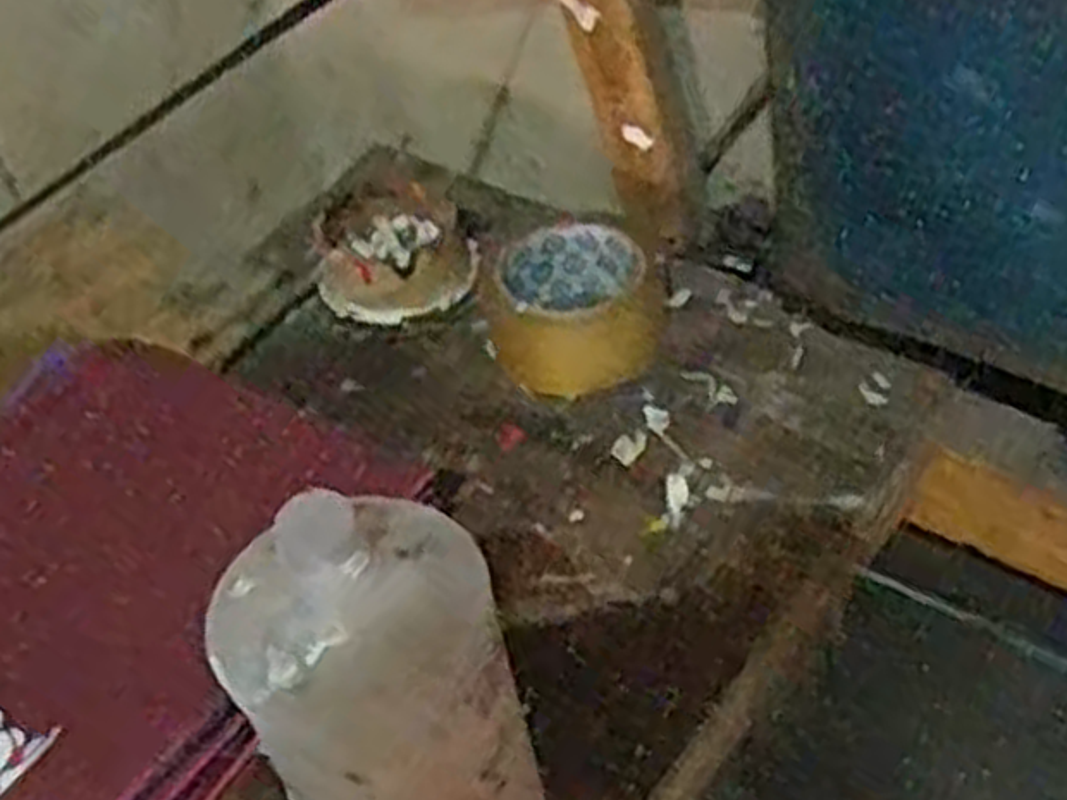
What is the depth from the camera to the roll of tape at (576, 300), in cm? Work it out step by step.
Edge pixels: (576, 220), (576, 399)
True size parallel to the image plane: about 10.1 cm
Apparent size = 399 - 220 = 179 px
Focal length: about 1270 px
Depth = focal length * true size / apparent size = 1270 * 10.1 / 179 = 71.7 cm
